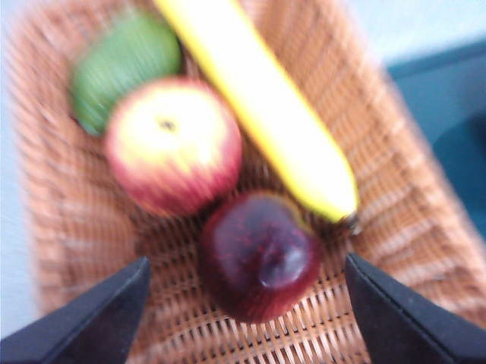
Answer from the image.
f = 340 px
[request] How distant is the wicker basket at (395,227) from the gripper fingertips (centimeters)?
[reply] My estimate: 9.8 centimeters.
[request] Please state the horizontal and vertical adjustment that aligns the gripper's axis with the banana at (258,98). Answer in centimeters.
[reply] To line the gripper up with the banana at (258,98) in its own frame, it should move 0.5 centimeters right and 4.7 centimeters up.
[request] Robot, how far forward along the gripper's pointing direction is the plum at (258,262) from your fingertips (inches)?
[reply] Close to 0.9 inches.
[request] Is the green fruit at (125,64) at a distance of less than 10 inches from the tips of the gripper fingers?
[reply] yes
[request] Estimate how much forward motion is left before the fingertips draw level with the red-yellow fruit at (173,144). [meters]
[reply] Approximately 0.053 meters.
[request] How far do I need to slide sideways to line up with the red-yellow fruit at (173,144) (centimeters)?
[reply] Best guess: 3.6 centimeters left.
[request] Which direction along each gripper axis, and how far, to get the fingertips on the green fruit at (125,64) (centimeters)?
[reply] Shift 7.1 centimeters left, 6.5 centimeters up and 10.4 centimeters forward.
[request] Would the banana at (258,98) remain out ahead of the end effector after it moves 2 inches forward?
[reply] yes
